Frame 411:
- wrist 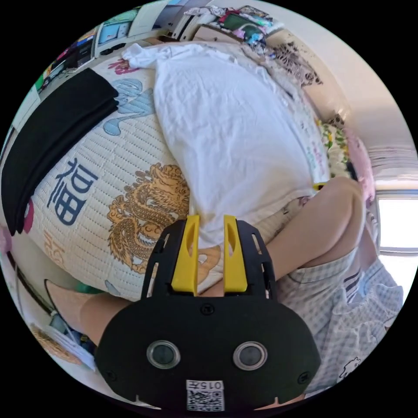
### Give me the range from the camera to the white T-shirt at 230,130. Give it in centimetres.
19.0 centimeters

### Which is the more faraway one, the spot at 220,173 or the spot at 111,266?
the spot at 220,173

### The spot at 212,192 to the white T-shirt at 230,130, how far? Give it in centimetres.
12.6 centimeters

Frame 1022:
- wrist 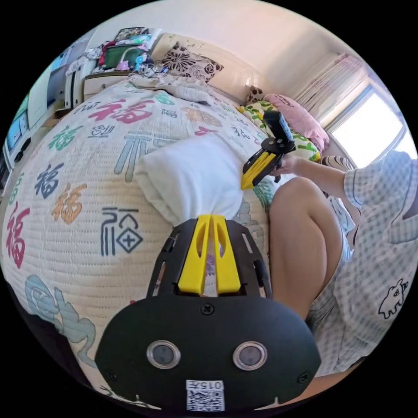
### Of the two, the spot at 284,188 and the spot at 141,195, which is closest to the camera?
the spot at 141,195

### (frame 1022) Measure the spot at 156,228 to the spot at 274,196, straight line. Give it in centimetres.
24.7 centimeters

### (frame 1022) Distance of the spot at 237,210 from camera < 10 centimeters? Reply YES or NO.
NO

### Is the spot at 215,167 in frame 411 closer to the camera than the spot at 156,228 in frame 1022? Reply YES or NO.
NO

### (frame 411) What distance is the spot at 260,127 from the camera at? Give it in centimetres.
22.7 centimeters

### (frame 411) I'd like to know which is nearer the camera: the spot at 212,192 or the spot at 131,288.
the spot at 131,288

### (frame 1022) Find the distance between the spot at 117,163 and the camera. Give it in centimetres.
14.6 centimeters

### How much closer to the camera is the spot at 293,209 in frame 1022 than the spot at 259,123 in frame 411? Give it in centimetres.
3.6 centimeters

